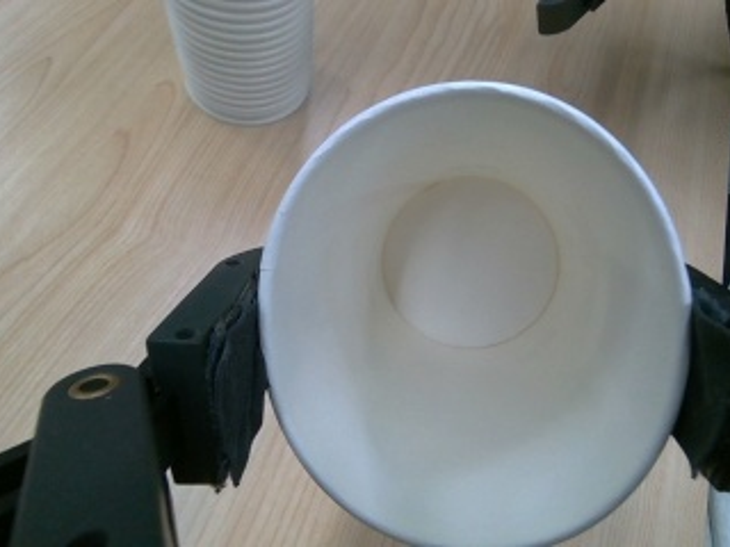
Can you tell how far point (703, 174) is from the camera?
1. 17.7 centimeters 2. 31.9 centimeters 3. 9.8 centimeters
2
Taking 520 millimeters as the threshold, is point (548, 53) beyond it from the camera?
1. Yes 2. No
2
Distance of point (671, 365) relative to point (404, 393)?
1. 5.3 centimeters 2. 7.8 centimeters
1
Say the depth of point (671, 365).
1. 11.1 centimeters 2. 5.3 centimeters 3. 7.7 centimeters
3
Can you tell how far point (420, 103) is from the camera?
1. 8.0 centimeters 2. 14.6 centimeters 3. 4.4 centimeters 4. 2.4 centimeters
1
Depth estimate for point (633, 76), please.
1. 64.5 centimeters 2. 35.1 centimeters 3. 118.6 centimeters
2
